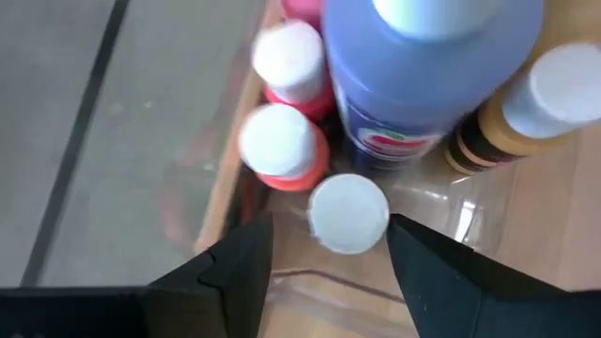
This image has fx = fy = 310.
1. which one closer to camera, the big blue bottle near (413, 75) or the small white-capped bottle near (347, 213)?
big blue bottle
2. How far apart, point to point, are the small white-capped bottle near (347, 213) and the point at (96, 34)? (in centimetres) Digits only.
163.6
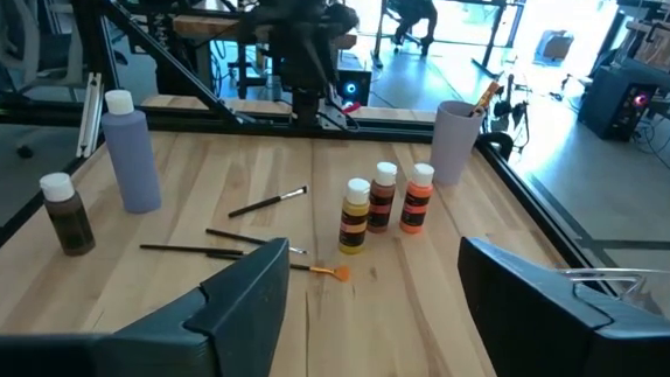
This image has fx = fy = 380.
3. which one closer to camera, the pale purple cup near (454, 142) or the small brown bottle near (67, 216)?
small brown bottle
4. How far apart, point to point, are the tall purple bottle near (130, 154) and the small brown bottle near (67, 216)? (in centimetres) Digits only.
10.0
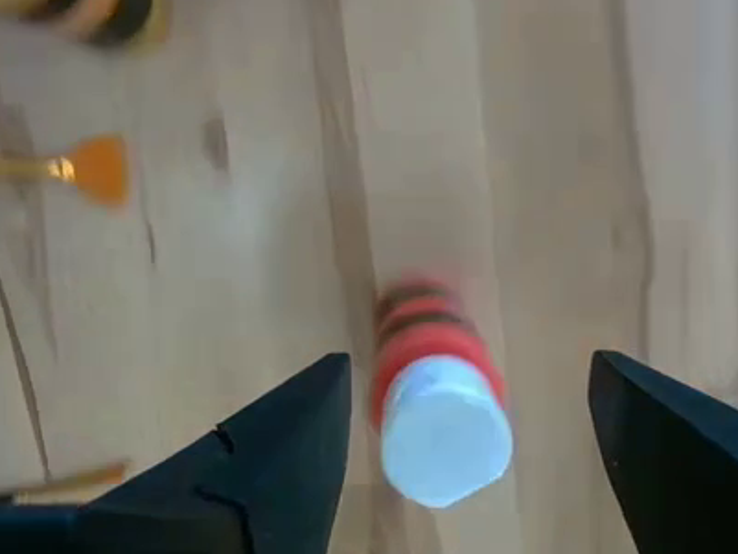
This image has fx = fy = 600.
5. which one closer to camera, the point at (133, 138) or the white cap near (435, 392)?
white cap near (435, 392)
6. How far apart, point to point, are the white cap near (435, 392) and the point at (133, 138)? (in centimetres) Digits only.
14.9
